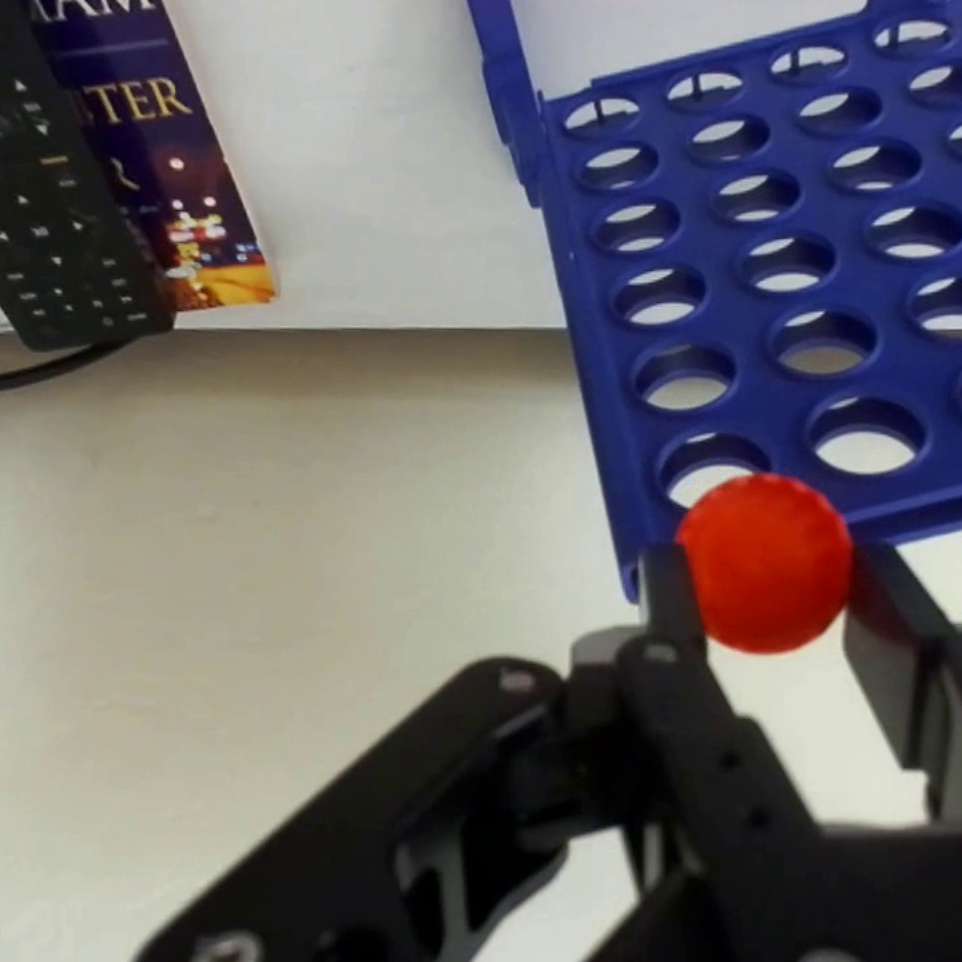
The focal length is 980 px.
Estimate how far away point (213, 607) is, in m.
0.396
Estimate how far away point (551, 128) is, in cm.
31.2
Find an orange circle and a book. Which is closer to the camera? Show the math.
Orange circle: at (764, 563), depth ~ 16.8 cm
Book: at (166, 161), depth ~ 33.6 cm
Compare the depths: 16.8 < 33.6
Closer to the camera: orange circle
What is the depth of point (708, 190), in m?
0.280
